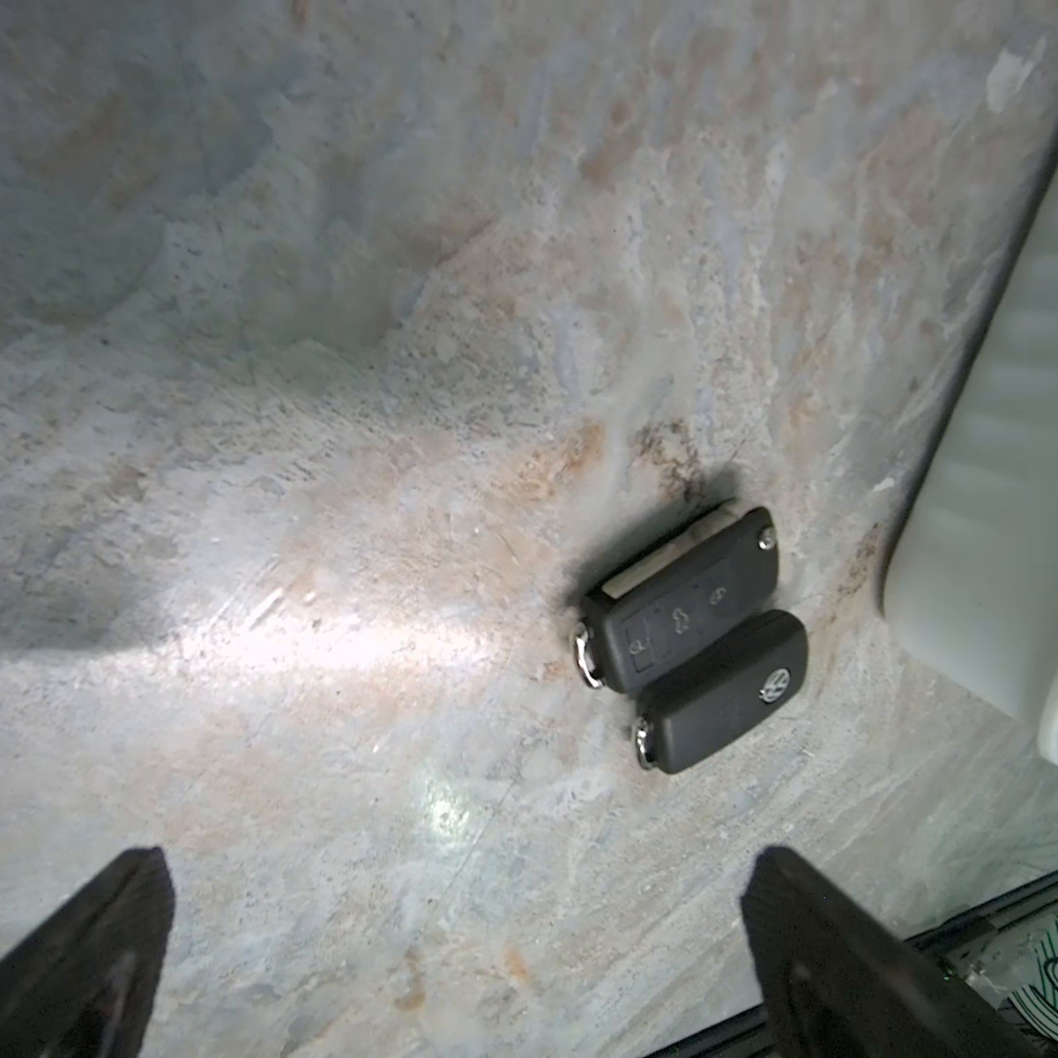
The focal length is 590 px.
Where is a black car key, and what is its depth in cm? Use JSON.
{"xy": [718, 696], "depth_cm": 18.5}
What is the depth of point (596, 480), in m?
0.155
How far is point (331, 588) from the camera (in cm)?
13.5
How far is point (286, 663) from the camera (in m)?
0.137
